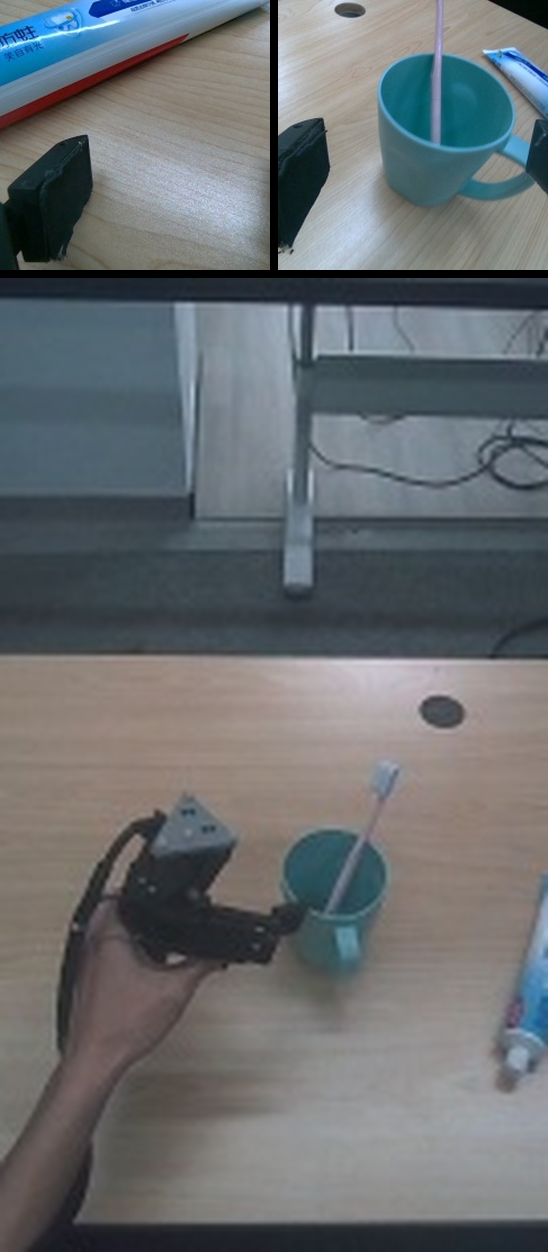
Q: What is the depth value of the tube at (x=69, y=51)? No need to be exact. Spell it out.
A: eleven centimetres
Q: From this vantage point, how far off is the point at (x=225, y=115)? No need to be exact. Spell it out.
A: twelve centimetres
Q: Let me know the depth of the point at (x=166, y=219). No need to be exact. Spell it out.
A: ten centimetres
